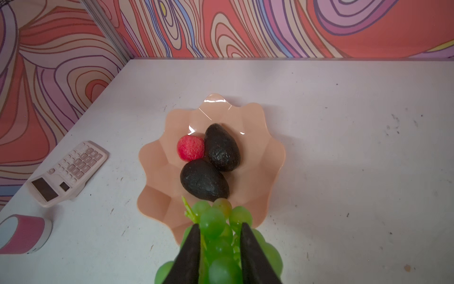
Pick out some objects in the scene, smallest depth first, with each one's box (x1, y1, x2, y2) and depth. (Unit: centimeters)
black avocado: [180, 159, 230, 202], 25.7 cm
black avocado: [205, 124, 240, 172], 27.2 cm
pink scalloped bowl: [137, 94, 285, 243], 27.2 cm
red round fruit: [177, 135, 205, 162], 29.2 cm
white calculator: [27, 141, 108, 207], 36.9 cm

